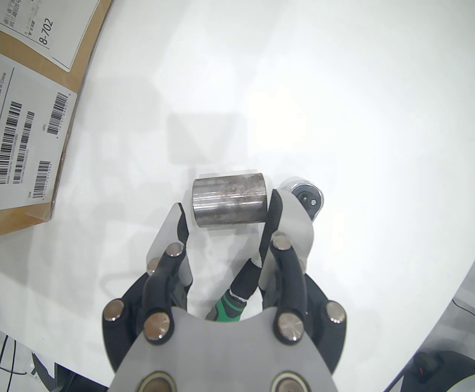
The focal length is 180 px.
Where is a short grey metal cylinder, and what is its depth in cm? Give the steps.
Position in the image: (230, 199)
Edges: (192, 203), (266, 197)
Apparent size = √((266 - 192)² + (203 - 197)²) = 74 px
Physical size ≈ 5.0 cm
Distance from the camera = focal length × physical size / apparent size = 180 × 5.0 / 74 = 12.2 cm
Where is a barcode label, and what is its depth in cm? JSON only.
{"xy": [61, 100], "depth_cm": 12.8}
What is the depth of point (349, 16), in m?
0.129
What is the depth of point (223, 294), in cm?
16.8
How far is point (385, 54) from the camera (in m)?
0.133
